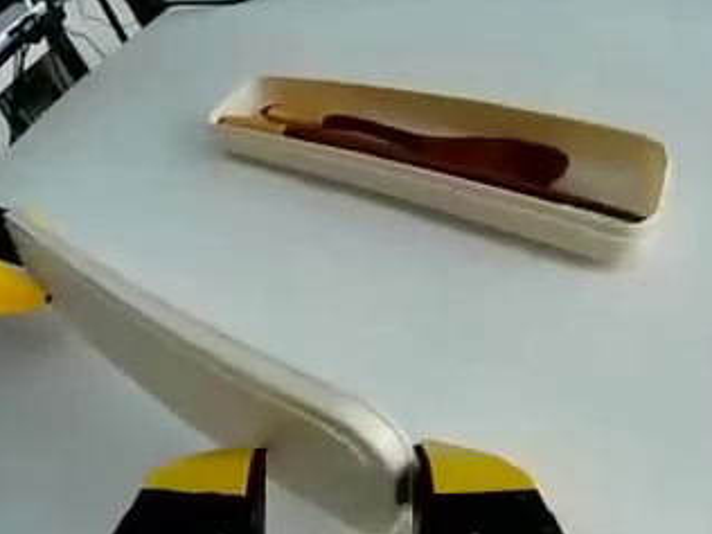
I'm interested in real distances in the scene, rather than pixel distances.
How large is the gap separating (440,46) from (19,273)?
0.933 feet

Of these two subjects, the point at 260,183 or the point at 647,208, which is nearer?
the point at 647,208

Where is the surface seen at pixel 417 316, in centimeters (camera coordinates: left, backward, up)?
(-2.3, -17.2, -1.8)

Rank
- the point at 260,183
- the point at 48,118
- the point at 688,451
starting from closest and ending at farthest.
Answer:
the point at 688,451
the point at 260,183
the point at 48,118

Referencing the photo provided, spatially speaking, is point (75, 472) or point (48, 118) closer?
point (75, 472)

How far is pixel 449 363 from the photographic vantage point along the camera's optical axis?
156 millimetres

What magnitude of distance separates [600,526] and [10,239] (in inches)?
12.11

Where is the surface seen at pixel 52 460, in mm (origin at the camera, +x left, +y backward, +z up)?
(135, -172, -91)

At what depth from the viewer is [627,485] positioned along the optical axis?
0.370 feet

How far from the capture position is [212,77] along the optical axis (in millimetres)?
364

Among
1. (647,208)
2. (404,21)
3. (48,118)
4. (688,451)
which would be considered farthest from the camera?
(48,118)

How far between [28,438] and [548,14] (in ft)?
1.335

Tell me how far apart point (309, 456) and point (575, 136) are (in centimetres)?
15.4

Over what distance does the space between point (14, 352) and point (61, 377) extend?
57mm

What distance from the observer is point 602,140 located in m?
0.166

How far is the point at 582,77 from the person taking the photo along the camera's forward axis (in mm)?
228

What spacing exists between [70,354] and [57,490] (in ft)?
0.243

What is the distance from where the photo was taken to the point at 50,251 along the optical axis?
6.38 inches

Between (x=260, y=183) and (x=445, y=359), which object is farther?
(x=260, y=183)

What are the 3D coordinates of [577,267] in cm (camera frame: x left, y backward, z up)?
(-8.2, -16.3, -0.1)

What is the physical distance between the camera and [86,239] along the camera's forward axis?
270 millimetres

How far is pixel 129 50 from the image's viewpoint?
1.748ft

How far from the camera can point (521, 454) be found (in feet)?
0.428
